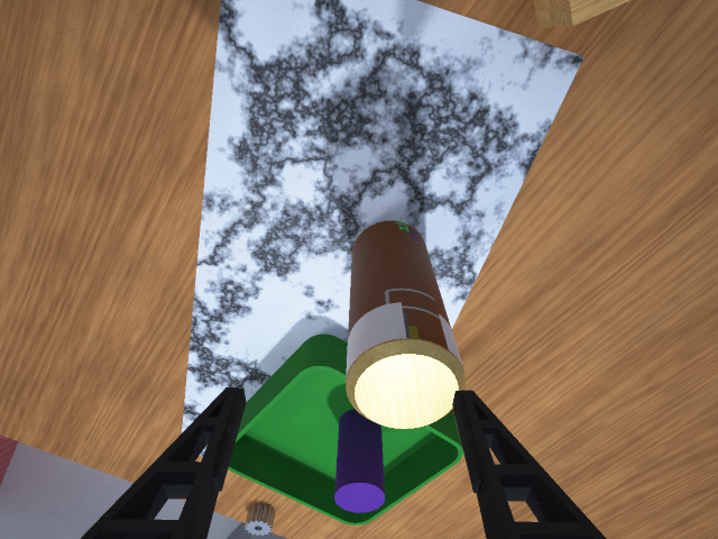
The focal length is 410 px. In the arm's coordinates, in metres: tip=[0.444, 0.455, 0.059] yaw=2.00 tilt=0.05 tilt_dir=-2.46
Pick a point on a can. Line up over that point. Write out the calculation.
Can: at (398, 331)
Spot straight below the gripper: (355, 224)
Offset right in the image: about 0.020 m
Offset up in the image: about 0.005 m (measured in the arm's xy plane; from this camera angle, the point appears below the landing spot)
Image right, in the arm's axes = (cos(yaw), sin(yaw)) = (cos(2.00), sin(2.00)) = (-0.416, 0.909)
Image up, in the arm's axes = (-sin(yaw), cos(yaw)) = (-0.909, -0.416)
Move = offset right * image right + offset up * image up = 0.020 * (-0.416, 0.909) + 0.005 * (-0.909, -0.416) = (-0.013, 0.016) m
New position = tip + move = (0.444, 0.455) + (-0.013, 0.016) = (0.431, 0.471) m
Distance to move = sqrt((-0.013)^2 + 0.016^2) = 0.021 m
Lined up already (within 0.02 m)? 0.021 >= 0.02, so no
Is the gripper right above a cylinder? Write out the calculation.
Cylinder: at (359, 464)
Spot straight below the gripper: (355, 224)
Offset right in the image: about 0.007 m
Offset up in the image: about -0.178 m
Image right, in the arm's axes = (cos(yaw), sin(yaw)) = (cos(2.00), sin(2.00)) = (-0.416, 0.909)
Image up, in the arm's axes = (-sin(yaw), cos(yaw)) = (-0.909, -0.416)
Move = offset right * image right + offset up * image up = 0.007 * (-0.416, 0.909) + (-0.178) * (-0.909, -0.416) = (0.159, 0.080) m
New position = tip + move = (0.444, 0.455) + (0.159, 0.080) = (0.603, 0.535) m
Distance to move = sqrt(0.159^2 + 0.080^2) = 0.178 m
Lined up (within 0.02 m)? 0.178 >= 0.02, so no
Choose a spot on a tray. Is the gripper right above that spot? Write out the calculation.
Tray: at (311, 430)
Spot straight below the gripper: (355, 224)
Offset right in the image: about -0.038 m
Offset up in the image: about -0.209 m
Image right, in the arm's axes = (cos(yaw), sin(yaw)) = (cos(2.00), sin(2.00)) = (-0.416, 0.909)
Image up, in the arm's axes = (-sin(yaw), cos(yaw)) = (-0.909, -0.416)
Move = offset right * image right + offset up * image up = -0.038 * (-0.416, 0.909) + (-0.209) * (-0.909, -0.416) = (0.206, 0.052) m
New position = tip + move = (0.444, 0.455) + (0.206, 0.052) = (0.650, 0.507) m
Distance to move = sqrt(0.206^2 + 0.052^2) = 0.212 m
Lined up (within 0.02 m)? 0.212 >= 0.02, so no
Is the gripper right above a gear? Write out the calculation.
Gear: at (259, 519)
Spot straight below the gripper: (355, 224)
Offset right in the image: about -0.096 m
Offset up in the image: about -0.333 m
Image right, in the arm's axes = (cos(yaw), sin(yaw)) = (cos(2.00), sin(2.00)) = (-0.416, 0.909)
Image up, in the arm's axes = (-sin(yaw), cos(yaw)) = (-0.909, -0.416)
Move = offset right * image right + offset up * image up = -0.096 * (-0.416, 0.909) + (-0.333) * (-0.909, -0.416) = (0.343, 0.051) m
New position = tip + move = (0.444, 0.455) + (0.343, 0.051) = (0.787, 0.506) m
Distance to move = sqrt(0.343^2 + 0.051^2) = 0.347 m
Lined up (within 0.02 m)? 0.347 >= 0.02, so no
